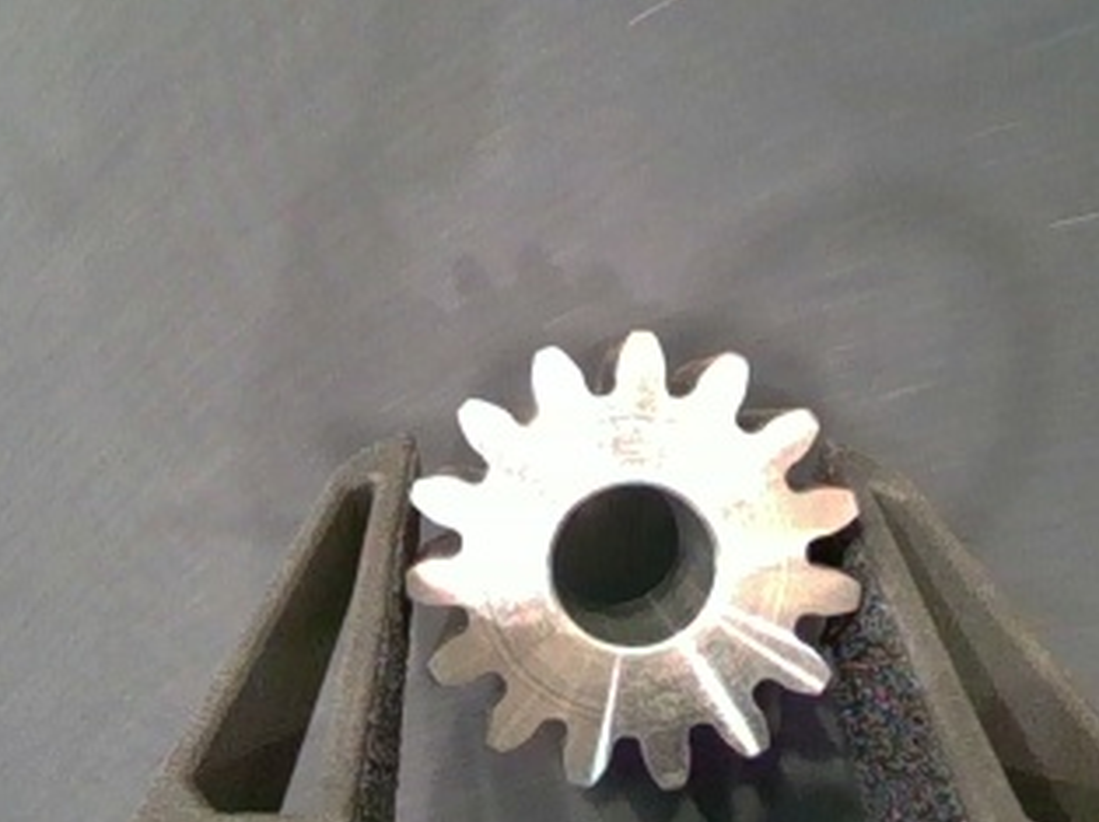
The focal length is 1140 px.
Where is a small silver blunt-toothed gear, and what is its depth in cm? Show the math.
Location: (677, 494)
Edges: (628, 738), (645, 332)
Apparent span = sqrt((645 - 628)^2 + (738 - 332)^2) = 406 px
Physical span: about 3.7 cm
Depth = focal length * physical span / apparent span = 1140 * 3.7 / 406 = 10.4 cm
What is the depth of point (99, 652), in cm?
14.7
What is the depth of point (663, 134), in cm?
14.1
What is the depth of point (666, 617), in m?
0.115
